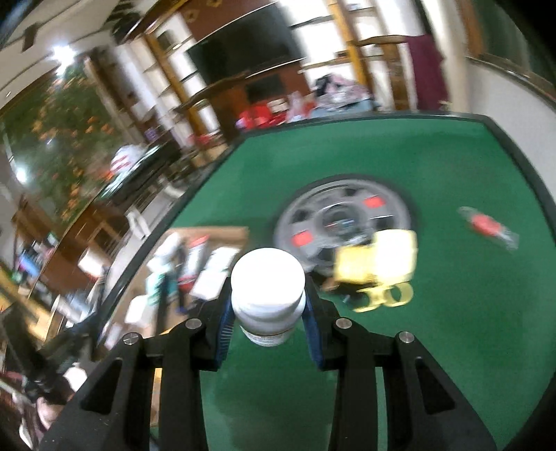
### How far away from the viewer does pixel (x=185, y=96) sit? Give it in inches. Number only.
85.5

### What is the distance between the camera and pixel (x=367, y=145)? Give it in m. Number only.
0.400

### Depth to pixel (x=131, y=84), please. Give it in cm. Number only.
219.8

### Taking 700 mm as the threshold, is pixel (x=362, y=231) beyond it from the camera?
No

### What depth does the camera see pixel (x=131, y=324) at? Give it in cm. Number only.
27.9

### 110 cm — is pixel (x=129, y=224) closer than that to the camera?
No

